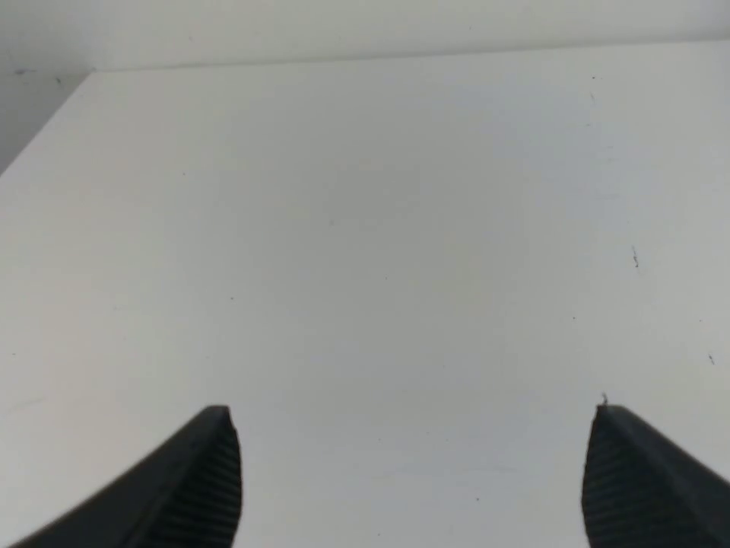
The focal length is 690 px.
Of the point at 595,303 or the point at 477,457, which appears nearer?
the point at 477,457

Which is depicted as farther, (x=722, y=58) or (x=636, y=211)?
(x=722, y=58)

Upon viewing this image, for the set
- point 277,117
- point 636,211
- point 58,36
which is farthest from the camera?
point 58,36

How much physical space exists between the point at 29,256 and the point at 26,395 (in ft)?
0.34

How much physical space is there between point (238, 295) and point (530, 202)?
0.17 metres

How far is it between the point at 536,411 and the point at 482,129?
223mm

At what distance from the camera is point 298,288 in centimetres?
34.2

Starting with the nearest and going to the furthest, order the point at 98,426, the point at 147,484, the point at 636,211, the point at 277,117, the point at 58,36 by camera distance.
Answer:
the point at 147,484, the point at 98,426, the point at 636,211, the point at 277,117, the point at 58,36

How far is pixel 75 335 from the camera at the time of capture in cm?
33.2

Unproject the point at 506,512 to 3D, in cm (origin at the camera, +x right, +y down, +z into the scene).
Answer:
(5.0, 8.5, 24.1)

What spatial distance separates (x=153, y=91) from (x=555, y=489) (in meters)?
0.42

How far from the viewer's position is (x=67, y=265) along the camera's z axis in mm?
374

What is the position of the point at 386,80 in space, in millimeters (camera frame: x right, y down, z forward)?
(16, -142, 506)

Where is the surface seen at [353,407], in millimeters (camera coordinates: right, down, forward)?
(-5, 55, 283)

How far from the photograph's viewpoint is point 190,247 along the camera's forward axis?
37.5 cm

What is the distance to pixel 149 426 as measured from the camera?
0.29 m

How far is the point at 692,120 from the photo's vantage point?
1.393 feet

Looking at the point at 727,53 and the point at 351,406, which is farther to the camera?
the point at 727,53

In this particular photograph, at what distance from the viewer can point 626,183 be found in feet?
1.25

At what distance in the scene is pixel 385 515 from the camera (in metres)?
0.24

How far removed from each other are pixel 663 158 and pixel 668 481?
350mm

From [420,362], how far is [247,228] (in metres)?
0.14

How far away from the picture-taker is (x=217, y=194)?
1.352 feet
